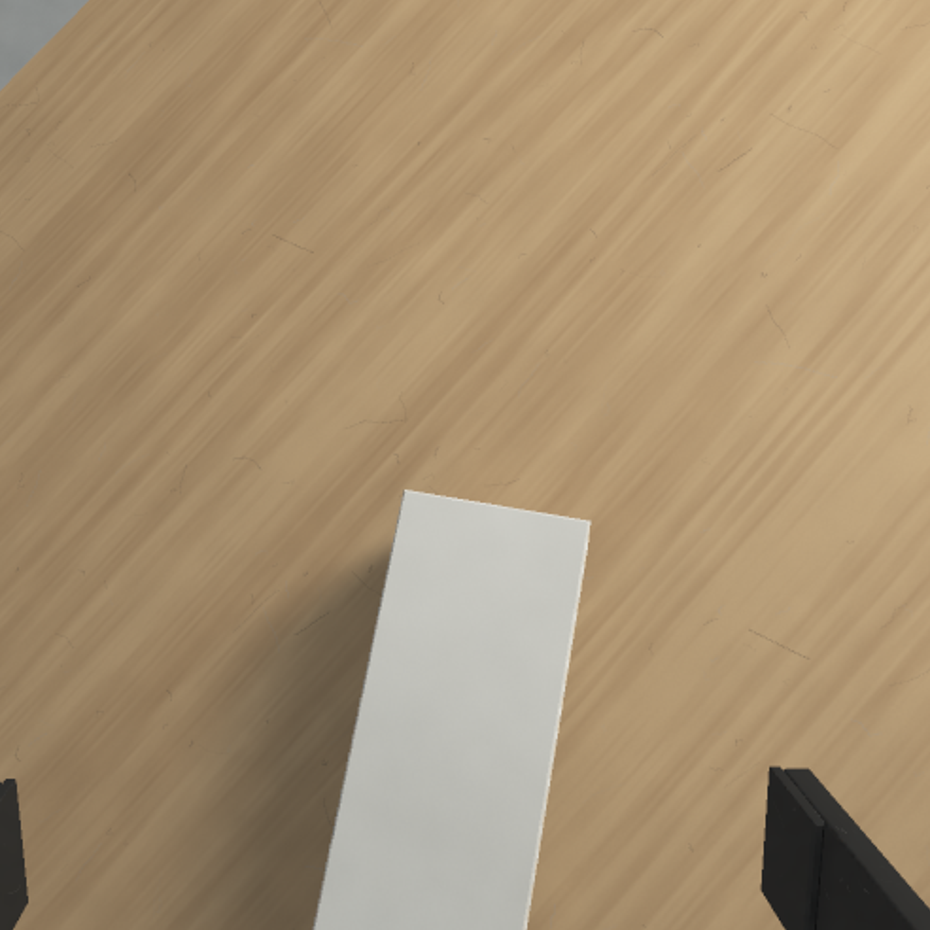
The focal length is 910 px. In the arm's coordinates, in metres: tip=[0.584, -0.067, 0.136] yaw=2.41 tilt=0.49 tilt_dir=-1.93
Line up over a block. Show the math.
Block: at (454, 734)
Going straight down, the gripper lands at: (464, 776)
Gap right in the picture ≈ -0.002 m
Gap up in the picture ≈ 0.009 m
Picture right, in the arm's axes = (cos(yaw), sin(yaw)) = (cos(2.41), sin(2.41)) = (-0.744, 0.668)
Picture up, in the arm's axes = (-sin(yaw), cos(yaw)) = (-0.668, -0.744)
Move = gap right × picture right + gap up × picture up = -0.002 × (-0.744, 0.668) + 0.009 × (-0.668, -0.744) = (-0.005, -0.008) m
Goal = tip + move = (0.584, -0.067) + (-0.005, -0.008) = (0.579, -0.075) m
Distance to move = √((-0.005)² + (-0.008)²) = 0.009 m
Lined up before the move (within 0.02 m)? 0.009 < 0.02, so yes
